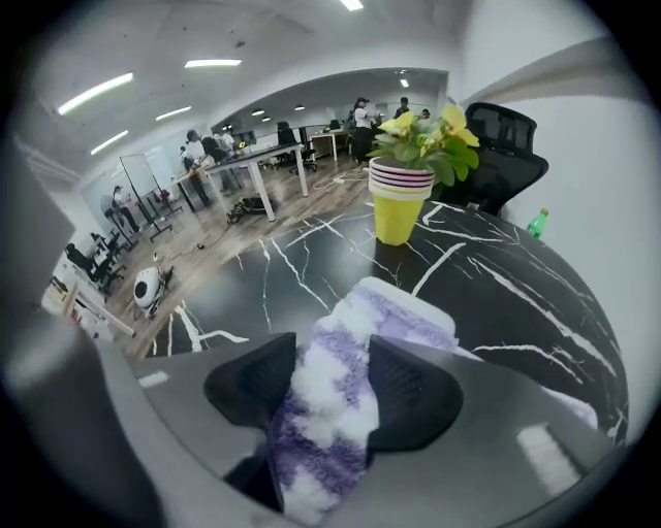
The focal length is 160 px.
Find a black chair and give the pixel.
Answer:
(501, 143)

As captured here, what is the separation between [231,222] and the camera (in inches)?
74.47

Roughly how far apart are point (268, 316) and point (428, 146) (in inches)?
9.09

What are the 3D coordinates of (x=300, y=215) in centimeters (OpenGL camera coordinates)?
(-41.0, 52.7, -178.8)

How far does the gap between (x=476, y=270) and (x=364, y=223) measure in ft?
0.597

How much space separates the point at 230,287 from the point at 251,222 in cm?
193.2

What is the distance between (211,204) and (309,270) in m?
3.720

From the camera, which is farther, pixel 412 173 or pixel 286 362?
pixel 412 173

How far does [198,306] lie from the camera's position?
16.3 centimetres

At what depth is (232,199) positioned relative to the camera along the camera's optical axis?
2515mm

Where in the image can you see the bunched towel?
(398,316)

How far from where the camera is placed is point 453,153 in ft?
0.385

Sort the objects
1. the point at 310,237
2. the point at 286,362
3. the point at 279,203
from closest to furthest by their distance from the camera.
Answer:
the point at 286,362, the point at 310,237, the point at 279,203

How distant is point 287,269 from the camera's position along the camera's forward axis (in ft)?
0.644

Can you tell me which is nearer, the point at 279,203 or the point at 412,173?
the point at 412,173

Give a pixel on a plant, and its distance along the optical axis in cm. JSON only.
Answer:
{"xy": [450, 160], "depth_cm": 11.6}

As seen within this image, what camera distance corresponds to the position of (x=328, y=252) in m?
0.213

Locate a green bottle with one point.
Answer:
(534, 223)

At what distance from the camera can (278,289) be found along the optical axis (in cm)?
17.5

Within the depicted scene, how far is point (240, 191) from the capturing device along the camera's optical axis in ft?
9.203

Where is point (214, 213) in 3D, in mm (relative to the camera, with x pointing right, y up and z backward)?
(-2075, 783, -2245)
